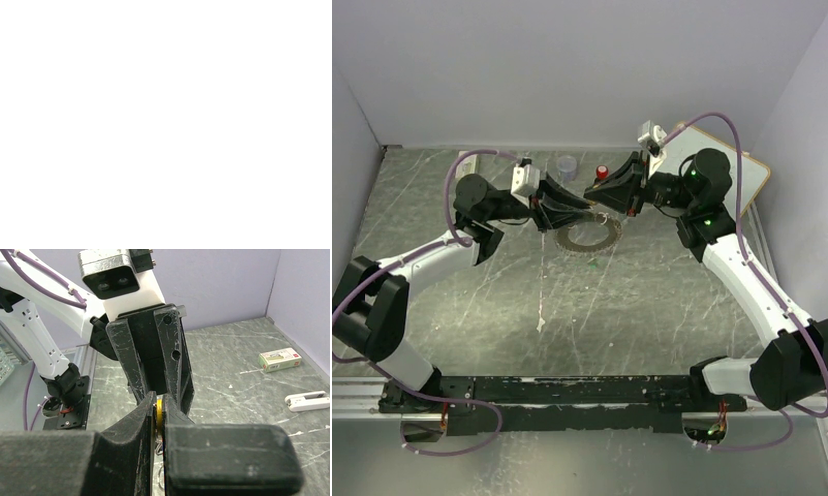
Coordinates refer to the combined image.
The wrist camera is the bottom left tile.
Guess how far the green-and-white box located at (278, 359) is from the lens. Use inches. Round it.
approx. 24 inches
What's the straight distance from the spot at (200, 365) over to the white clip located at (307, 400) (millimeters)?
approx. 320 millimeters
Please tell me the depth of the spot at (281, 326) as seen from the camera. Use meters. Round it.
approx. 0.79 meters
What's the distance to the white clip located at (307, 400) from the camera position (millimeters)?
approx. 517 millimeters
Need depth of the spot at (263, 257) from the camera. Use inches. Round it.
approx. 28 inches
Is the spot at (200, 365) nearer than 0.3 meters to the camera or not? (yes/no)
no
